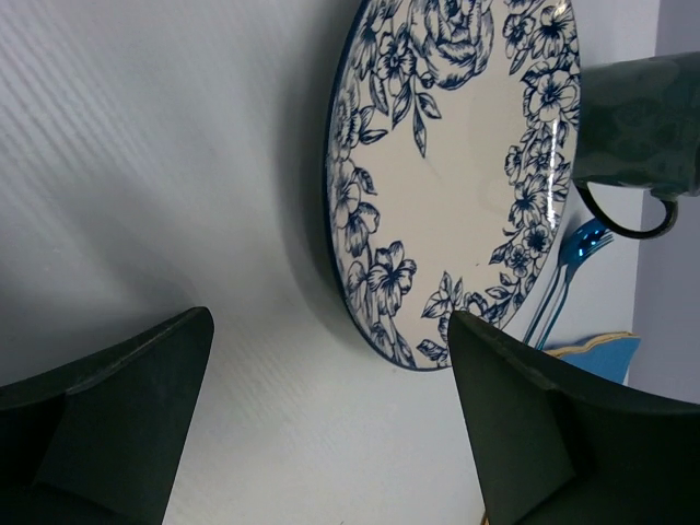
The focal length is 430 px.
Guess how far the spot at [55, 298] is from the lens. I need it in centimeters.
11.9 cm
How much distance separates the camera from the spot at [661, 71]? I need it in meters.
0.261 m
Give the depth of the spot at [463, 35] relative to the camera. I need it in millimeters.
199 mm
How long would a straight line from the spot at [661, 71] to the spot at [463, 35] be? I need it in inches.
6.0 in
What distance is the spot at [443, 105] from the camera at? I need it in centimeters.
20.3 cm
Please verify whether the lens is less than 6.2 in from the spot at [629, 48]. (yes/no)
No
